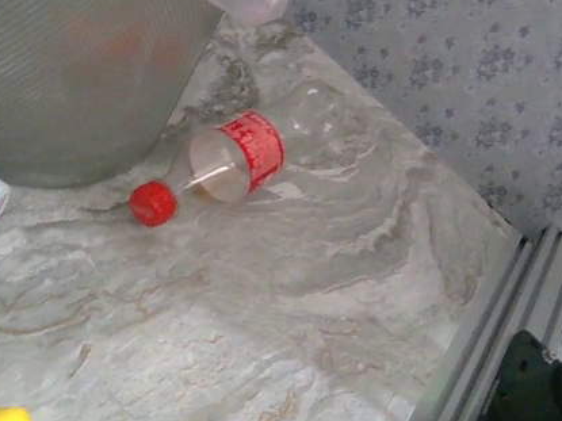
Pick the farther one: the spot at 438,164 or the spot at 10,268.
Answer:
The spot at 438,164
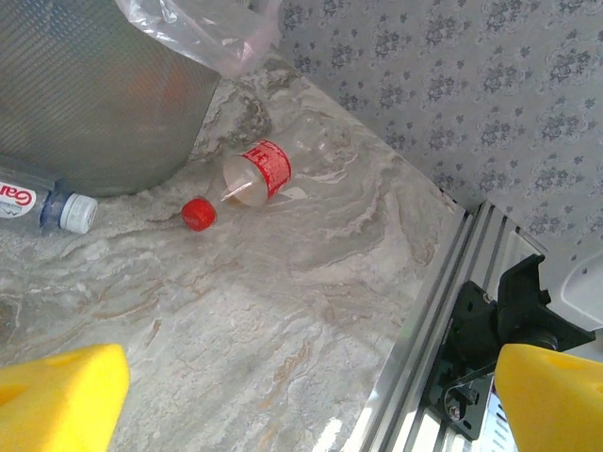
Pick the farther one: the spot at 333,65 or the spot at 554,275.
Answer:
The spot at 333,65
